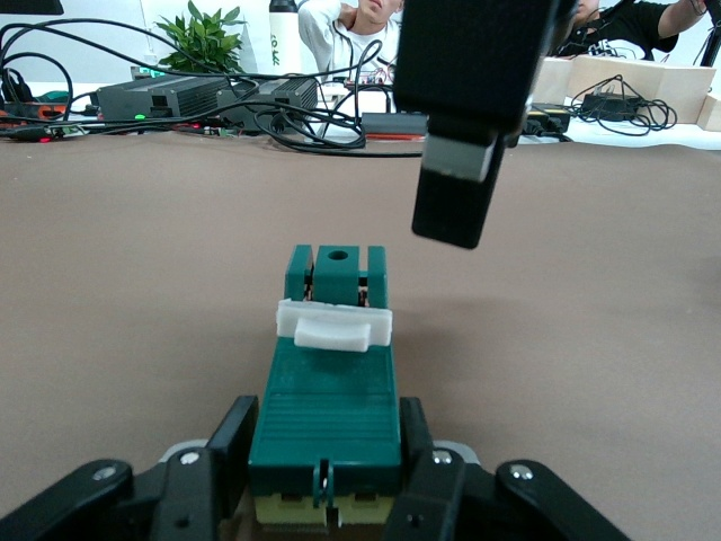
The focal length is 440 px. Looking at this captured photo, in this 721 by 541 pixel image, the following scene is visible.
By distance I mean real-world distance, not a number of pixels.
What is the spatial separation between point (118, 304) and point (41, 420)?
0.08 meters

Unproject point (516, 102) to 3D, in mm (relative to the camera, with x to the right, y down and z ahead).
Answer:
(42, -48, 120)

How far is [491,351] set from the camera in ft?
0.68

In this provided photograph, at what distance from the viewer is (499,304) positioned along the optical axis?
24.1cm

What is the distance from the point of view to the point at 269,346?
0.21 m

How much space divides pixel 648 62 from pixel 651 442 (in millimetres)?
869

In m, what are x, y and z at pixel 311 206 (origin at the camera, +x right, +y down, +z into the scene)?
(-0.044, -0.058, 0.370)

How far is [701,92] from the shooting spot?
757mm

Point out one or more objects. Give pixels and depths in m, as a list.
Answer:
- switch (328, 433): 0.126 m

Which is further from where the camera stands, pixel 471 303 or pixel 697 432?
pixel 471 303

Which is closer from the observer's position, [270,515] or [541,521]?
[541,521]

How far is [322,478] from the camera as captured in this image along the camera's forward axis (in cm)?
12.0

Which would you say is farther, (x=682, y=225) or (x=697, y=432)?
(x=682, y=225)

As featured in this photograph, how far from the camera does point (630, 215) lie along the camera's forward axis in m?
0.36

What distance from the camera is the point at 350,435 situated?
12.5cm

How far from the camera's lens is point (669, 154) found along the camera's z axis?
1.778ft

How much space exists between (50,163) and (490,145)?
514mm

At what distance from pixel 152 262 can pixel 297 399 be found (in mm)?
191
